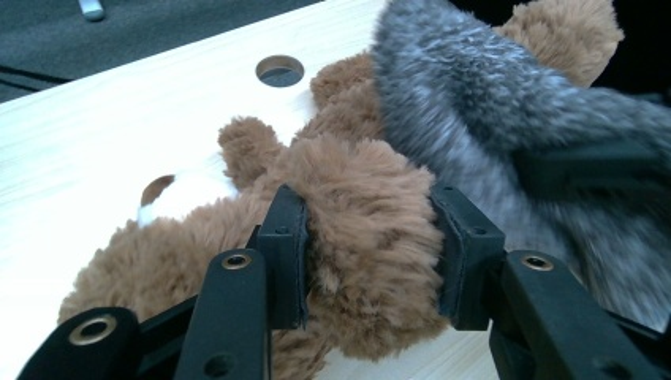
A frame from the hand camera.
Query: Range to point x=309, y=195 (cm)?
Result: 9.3 centimetres
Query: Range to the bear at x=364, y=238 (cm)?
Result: 8.4 centimetres
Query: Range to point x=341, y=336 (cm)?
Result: 8.4 centimetres
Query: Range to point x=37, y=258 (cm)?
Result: 23.7 centimetres
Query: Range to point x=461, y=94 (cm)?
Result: 11.8 centimetres
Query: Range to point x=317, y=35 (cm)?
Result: 39.2 centimetres
